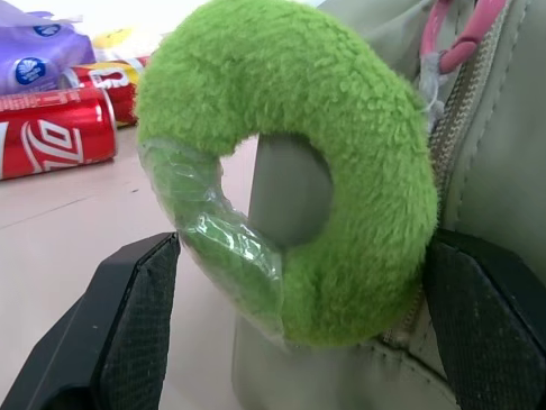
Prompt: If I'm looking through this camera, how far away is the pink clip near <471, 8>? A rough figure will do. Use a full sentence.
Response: From where the picture was taken, the pink clip near <471, 8> is about 9 cm away.

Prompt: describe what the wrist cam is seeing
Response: A fuzzy green ring with clear tape on part of it sits between dark gripper fingers, in front of a grey-green bag with a zipper, with red cans and a purple package on a pale surface behind.

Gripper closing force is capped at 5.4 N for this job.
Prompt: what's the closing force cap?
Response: 5.4 N

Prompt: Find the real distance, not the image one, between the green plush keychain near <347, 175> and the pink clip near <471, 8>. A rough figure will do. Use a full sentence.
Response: The direct distance between the green plush keychain near <347, 175> and the pink clip near <471, 8> works out to 4 cm.

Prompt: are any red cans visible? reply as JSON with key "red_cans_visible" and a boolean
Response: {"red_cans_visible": true}

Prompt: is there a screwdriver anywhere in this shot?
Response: No, none visible.

